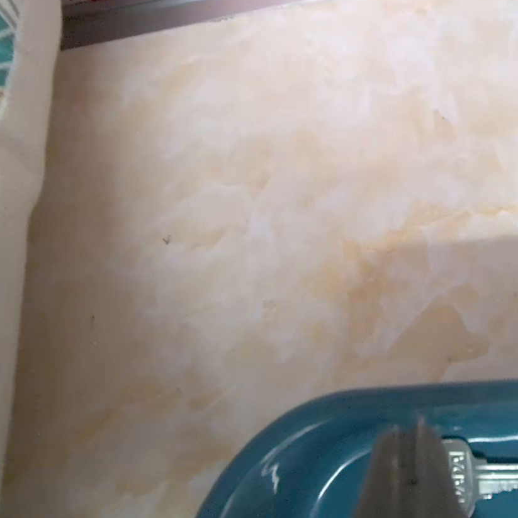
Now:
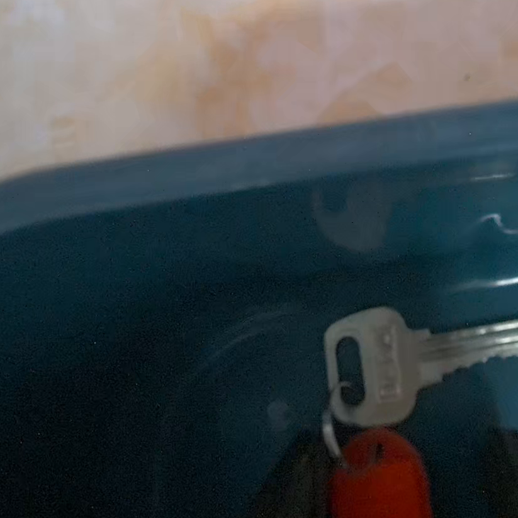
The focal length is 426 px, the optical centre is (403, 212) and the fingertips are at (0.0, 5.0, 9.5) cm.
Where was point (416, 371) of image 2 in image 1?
[477, 488]
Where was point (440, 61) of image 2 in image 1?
[498, 283]
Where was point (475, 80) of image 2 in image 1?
out of view
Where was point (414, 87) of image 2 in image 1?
[481, 299]
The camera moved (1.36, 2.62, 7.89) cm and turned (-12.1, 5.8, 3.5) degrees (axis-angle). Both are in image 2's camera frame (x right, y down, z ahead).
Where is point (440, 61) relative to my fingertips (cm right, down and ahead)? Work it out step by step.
Same point in image 1: (498, 283)
Lens distortion: small, but non-square pixels can throw off triangulation
Estimated depth: about 11.9 cm
Right of the camera: about 1.0 cm
Down from the camera: about -4.0 cm
Offset = (right, down, depth) - fingertips = (1.0, -4.0, 11.9) - (0.0, 5.0, 9.5) = (1.0, -9.0, 2.4) cm
Would closing now pinch that exact spot? no
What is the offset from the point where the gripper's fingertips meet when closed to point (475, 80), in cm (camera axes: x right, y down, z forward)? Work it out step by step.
Same point in image 1: out of view, so can't triangulate
Estimated depth: about 11.8 cm
Right of the camera: about 2.0 cm
Down from the camera: about -3.4 cm
Offset = (right, down, depth) - fingertips = (2.0, -3.4, 11.8) - (0.0, 5.0, 9.5) = (2.0, -8.4, 2.3) cm
Would closing now pinch that exact spot? no
